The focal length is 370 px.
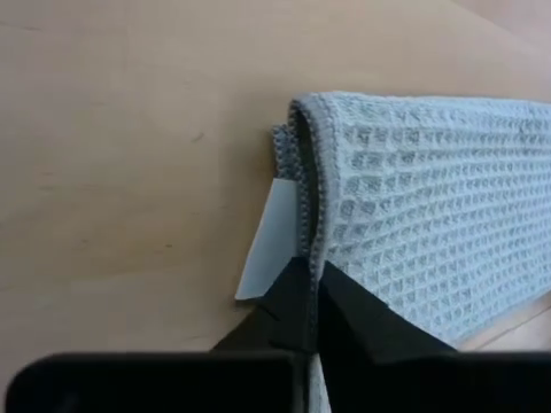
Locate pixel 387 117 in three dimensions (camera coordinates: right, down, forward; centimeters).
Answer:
(3.4, -2.7, 11.3)

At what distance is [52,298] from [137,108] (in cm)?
4.5

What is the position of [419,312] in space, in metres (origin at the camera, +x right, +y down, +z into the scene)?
(0.057, 0.042, 0.147)

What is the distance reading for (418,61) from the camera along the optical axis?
0.129 meters

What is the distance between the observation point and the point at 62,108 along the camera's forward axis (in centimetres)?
7.2

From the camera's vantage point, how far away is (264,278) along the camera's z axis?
0.360ft

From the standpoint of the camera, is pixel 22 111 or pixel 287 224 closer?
pixel 22 111

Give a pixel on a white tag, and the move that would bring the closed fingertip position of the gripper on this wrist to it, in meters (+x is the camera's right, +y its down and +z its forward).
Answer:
(268,248), offset (-0.013, -0.008, -0.002)

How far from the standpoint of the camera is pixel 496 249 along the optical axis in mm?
180

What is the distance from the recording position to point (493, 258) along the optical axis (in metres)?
0.179

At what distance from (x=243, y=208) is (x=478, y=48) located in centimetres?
12.0

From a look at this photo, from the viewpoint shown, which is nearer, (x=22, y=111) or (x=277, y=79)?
(x=22, y=111)

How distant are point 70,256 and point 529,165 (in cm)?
20.6

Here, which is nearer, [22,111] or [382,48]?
[22,111]

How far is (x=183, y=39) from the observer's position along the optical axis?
82 millimetres

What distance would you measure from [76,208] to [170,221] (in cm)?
2.1

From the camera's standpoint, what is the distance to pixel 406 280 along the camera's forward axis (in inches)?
5.51

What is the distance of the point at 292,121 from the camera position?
0.102 meters
